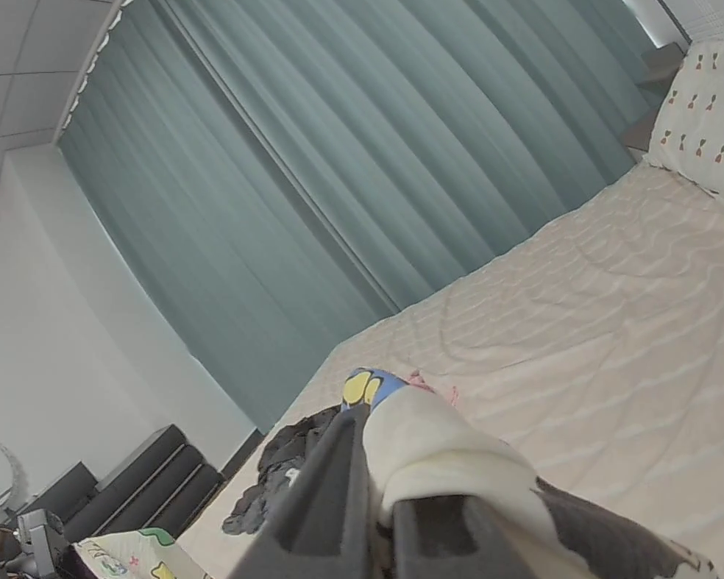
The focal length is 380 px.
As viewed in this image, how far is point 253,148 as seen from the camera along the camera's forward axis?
1.875 m

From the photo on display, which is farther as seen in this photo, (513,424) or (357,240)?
(357,240)

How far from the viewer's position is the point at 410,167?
1647 mm

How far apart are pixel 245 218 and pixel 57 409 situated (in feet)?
6.217

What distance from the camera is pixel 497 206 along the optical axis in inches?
62.78

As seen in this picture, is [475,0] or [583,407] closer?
[583,407]

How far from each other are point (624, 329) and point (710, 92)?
63.8 centimetres

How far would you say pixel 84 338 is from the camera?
2.520 m

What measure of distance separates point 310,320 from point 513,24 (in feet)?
6.071

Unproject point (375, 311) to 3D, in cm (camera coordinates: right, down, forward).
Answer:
(7.3, 11.8, 204.7)

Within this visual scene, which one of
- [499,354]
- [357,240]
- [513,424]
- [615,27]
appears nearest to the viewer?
[513,424]

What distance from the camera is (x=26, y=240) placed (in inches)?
93.87

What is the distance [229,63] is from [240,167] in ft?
1.853

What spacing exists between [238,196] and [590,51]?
188.9 cm

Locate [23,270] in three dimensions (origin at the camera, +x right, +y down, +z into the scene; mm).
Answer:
(-2560, -21, 2322)

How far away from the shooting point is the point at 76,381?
2.358 m

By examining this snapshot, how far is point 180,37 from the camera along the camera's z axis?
5.641ft

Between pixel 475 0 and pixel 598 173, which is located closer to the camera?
pixel 475 0

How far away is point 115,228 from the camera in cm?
257.5

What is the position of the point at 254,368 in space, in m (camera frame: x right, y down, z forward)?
(-0.737, 0.559, 2.627)

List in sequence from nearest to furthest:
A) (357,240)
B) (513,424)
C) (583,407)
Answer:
(583,407), (513,424), (357,240)

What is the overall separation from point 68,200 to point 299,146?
2079mm

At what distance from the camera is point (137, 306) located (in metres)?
2.607
